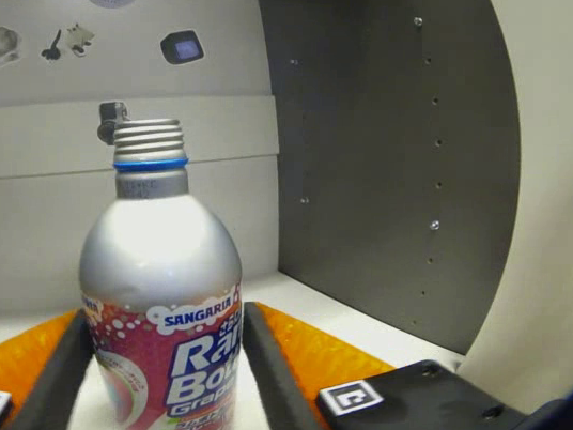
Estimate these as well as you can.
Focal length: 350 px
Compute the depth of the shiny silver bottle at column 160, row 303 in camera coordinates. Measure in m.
0.097 m

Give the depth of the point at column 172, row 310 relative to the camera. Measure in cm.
9.9 cm

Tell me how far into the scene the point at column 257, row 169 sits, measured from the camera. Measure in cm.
38.7 cm

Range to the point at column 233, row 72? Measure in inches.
13.9 in

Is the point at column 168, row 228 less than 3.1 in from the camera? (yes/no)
No

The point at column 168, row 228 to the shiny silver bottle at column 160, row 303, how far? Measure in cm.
2.7 cm

